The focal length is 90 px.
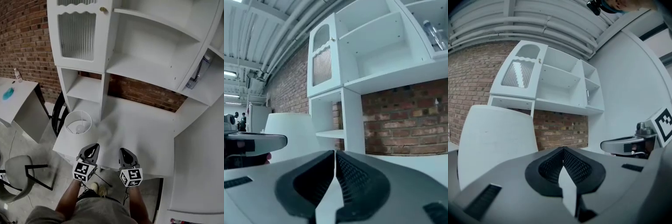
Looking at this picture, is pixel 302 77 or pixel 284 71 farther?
pixel 284 71

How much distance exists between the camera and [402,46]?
1.468ft

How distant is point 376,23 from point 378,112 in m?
0.553

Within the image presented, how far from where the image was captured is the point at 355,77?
1.954ft

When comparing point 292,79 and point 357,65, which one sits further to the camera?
point 292,79

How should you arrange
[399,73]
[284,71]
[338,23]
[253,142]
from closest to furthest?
[253,142] → [399,73] → [338,23] → [284,71]

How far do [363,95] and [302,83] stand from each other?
3.220 ft

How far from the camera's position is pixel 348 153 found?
101 mm

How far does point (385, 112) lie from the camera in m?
0.597

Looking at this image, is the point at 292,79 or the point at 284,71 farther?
the point at 284,71

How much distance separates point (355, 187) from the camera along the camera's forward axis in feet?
0.237

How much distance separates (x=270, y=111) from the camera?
2189 millimetres

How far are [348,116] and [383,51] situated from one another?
1.713 ft

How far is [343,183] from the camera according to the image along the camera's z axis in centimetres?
9.1

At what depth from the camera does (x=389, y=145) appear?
57.0 cm

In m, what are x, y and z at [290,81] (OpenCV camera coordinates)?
(-0.859, -0.573, 1.595)

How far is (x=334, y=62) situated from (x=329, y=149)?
616mm

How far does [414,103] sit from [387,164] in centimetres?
61.1

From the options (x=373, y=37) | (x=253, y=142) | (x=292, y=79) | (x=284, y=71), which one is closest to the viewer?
(x=253, y=142)

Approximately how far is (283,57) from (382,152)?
255.9 cm

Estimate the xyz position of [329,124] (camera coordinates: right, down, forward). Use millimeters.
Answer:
(-50, 100, 746)

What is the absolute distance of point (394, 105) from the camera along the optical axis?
558mm

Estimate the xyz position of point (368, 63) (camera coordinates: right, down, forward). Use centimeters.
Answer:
(23.8, -35.2, 60.5)
